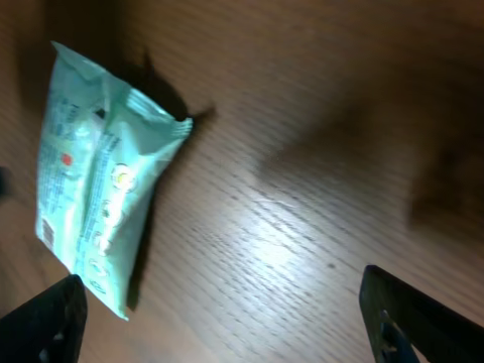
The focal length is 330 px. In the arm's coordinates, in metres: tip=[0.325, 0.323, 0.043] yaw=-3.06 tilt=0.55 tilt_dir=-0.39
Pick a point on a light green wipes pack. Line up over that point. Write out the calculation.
Light green wipes pack: at (112, 136)
Going straight down, the gripper lands at: (276, 241)
Offset right in the picture ≈ -0.065 m
Offset up in the picture ≈ 0.044 m
Picture right, in the arm's axes = (cos(yaw), sin(yaw)) = (cos(-3.06), sin(-3.06)) = (-0.997, -0.082)
Picture up, in the arm's axes = (-sin(yaw), cos(yaw)) = (0.082, -0.997)
Move = offset right * picture right + offset up * picture up = -0.065 * (-0.997, -0.082) + 0.044 * (0.082, -0.997) = (0.068, -0.039) m
Target = tip + move = (0.325, 0.323) + (0.068, -0.039) = (0.393, 0.284) m
Distance to move = sqrt(0.068^2 + (-0.039)^2) = 0.078 m
Lined up before moving (within 0.02 m)? 0.078 >= 0.02, so no
